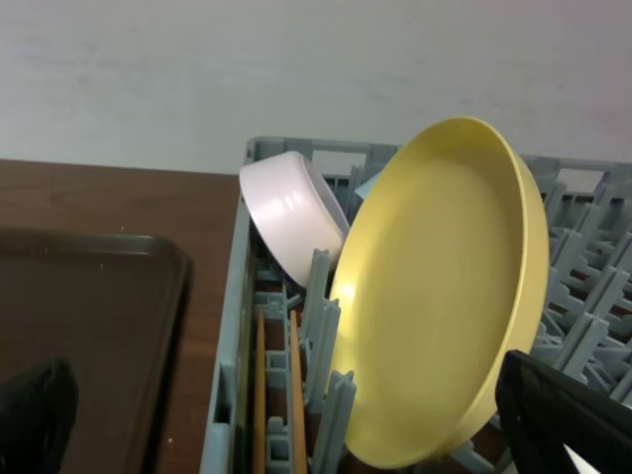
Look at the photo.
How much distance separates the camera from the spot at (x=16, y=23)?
~47.9 cm
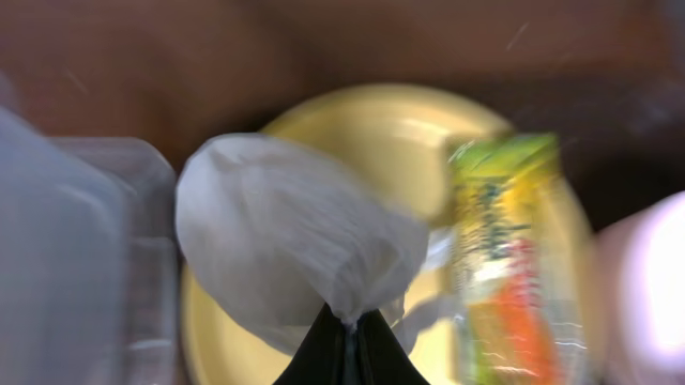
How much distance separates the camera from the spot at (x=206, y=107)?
~18.1 cm
